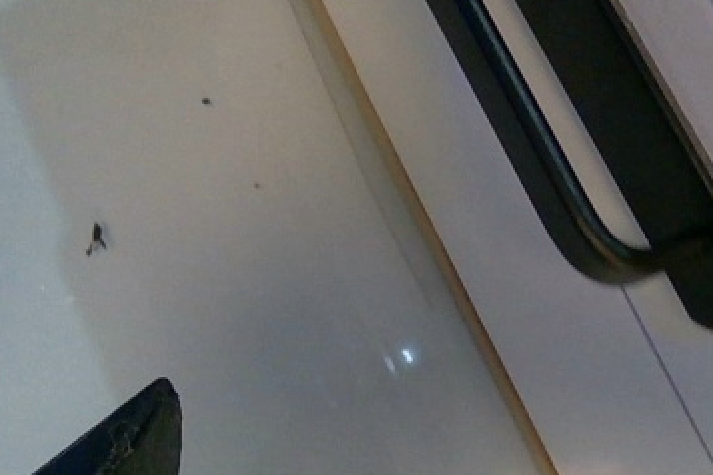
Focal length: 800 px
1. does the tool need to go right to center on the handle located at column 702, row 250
yep
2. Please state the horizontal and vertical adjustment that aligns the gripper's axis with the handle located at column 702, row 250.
5.2 cm to the right, then 2.6 cm down
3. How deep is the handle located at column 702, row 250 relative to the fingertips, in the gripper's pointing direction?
8.3 cm
